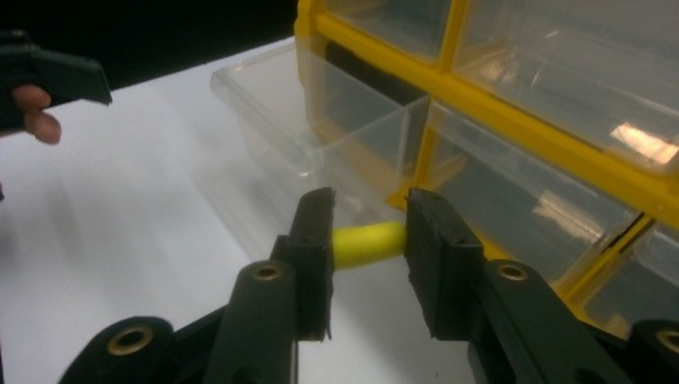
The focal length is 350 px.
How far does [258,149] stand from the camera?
268mm

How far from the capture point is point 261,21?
19.63 inches

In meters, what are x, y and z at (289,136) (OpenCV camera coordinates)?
(-0.027, -0.030, 0.190)

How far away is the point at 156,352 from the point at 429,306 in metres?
0.055

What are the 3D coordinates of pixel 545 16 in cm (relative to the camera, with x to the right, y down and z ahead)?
(9.4, -7.9, 15.7)

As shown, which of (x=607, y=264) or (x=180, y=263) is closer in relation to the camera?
(x=607, y=264)

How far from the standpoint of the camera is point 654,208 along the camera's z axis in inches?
5.65

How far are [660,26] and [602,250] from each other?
10.4 cm

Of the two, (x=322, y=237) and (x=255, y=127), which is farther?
(x=255, y=127)

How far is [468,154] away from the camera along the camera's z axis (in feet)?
0.744

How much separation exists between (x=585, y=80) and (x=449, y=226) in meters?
0.128

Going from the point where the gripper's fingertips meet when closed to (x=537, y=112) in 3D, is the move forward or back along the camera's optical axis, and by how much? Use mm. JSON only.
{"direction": "forward", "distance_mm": 62}

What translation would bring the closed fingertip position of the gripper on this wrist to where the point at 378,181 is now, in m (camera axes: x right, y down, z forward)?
(0.019, -0.014, 0.128)

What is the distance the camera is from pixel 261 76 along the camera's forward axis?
26.4cm

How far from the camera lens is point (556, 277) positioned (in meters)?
0.210

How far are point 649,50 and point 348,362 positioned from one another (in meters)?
0.207

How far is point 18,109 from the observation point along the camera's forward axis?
0.212 m

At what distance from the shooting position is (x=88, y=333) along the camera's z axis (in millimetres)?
218

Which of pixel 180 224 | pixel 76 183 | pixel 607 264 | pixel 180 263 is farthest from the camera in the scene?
pixel 76 183

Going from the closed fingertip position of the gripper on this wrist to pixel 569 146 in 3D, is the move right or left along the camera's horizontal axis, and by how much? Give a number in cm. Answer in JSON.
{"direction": "right", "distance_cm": 9.9}

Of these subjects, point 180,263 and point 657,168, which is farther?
point 180,263

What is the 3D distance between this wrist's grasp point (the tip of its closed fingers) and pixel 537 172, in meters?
0.113

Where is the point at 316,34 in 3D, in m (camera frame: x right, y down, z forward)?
(-0.018, -0.125, 0.276)

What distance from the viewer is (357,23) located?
248 mm

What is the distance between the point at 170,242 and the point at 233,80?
132mm

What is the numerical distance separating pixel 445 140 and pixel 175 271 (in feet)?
0.693

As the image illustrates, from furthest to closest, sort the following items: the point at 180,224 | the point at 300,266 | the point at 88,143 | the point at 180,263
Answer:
the point at 88,143 > the point at 180,224 > the point at 180,263 > the point at 300,266
